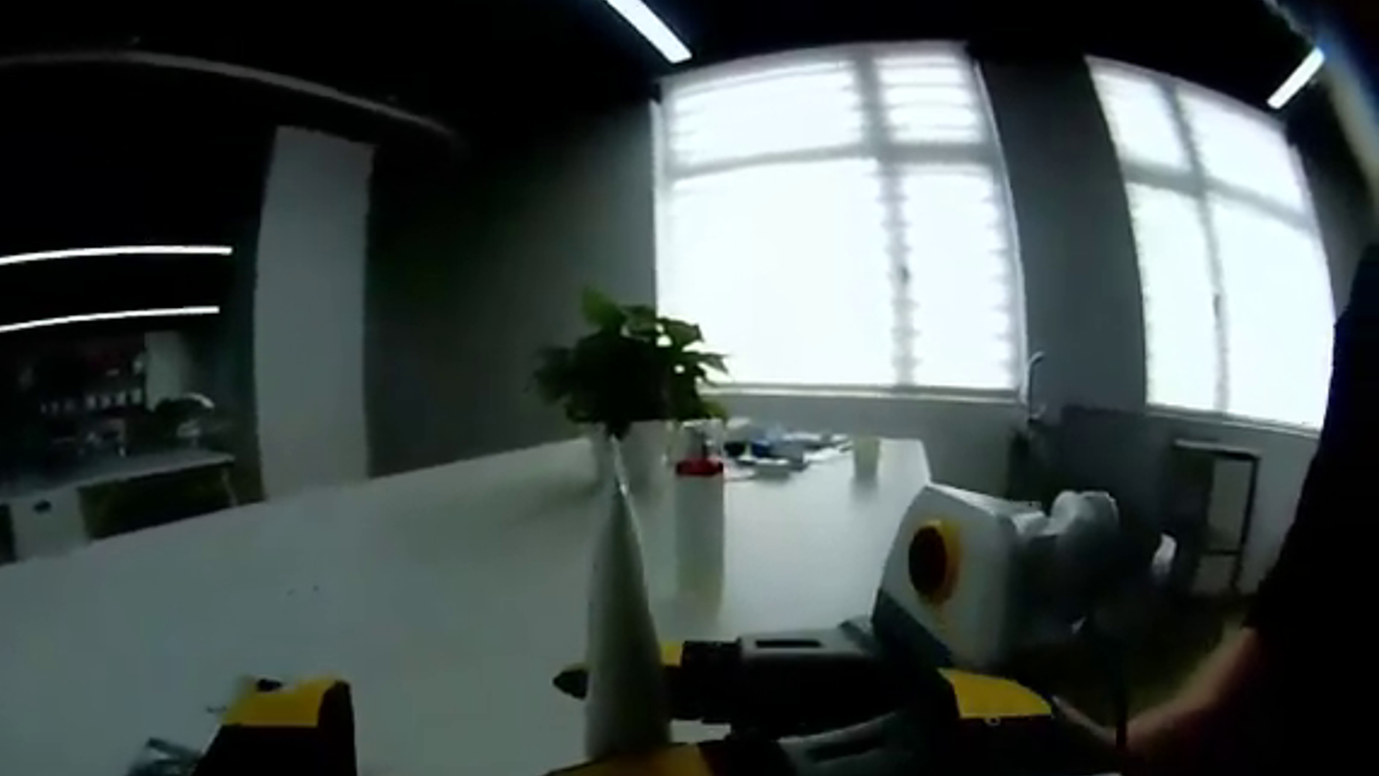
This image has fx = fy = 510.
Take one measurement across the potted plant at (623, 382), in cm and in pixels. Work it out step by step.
Physical span: about 28.0 cm
Edges: (582, 422), (686, 322)
Span in pixels = sqrt((686 - 582)^2 + (422 - 322)^2) = 144 px
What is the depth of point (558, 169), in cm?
261.7
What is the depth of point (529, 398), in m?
2.905
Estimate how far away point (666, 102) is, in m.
2.302
